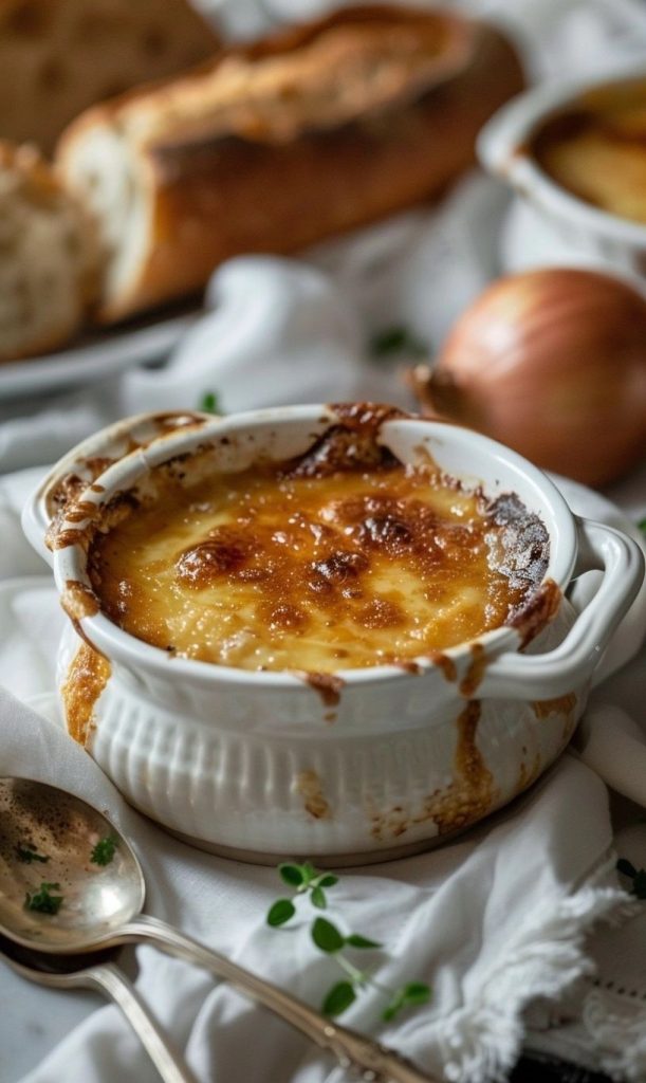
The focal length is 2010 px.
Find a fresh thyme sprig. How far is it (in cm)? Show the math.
Pixel: (337, 946)
Endpoints: (279, 865), (394, 1017)
Span in the image = √((394 - 279)² + (1017 - 865)²) = 191 px
Physical span ≈ 3.9 cm
Depth = focal length · physical span / span in the image = 2010 · 3.9 / 191 = 41.0 cm
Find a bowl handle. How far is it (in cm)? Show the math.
Pixel: (104, 456)
Endpoints: (21, 524), (197, 410)
Span in the image = √((197 - 21)² + (524 - 410)²) = 210 px
Physical span ≈ 5.2 cm
Depth = focal length · physical span / span in the image = 2010 · 5.2 / 210 = 49.8 cm
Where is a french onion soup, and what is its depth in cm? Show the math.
Pixel: (315, 557)
Endpoints: (91, 565), (546, 554)
Span in the image = √((546 - 91)² + (565 - 554)²) = 455 px
Physical span ≈ 10.6 cm
Depth = focal length · physical span / span in the image = 2010 · 10.6 / 455 = 46.8 cm
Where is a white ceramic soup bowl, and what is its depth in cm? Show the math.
Pixel: (379, 714)
Endpoints: (67, 636), (583, 701)
Span in the image = √((583 - 67)² + (701 - 636)²) = 520 px
Physical span ≈ 11.3 cm
Depth = focal length · physical span / span in the image = 2010 · 11.3 / 520 = 43.7 cm
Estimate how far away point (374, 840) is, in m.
0.438
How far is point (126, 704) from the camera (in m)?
0.444
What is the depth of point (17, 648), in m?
0.499
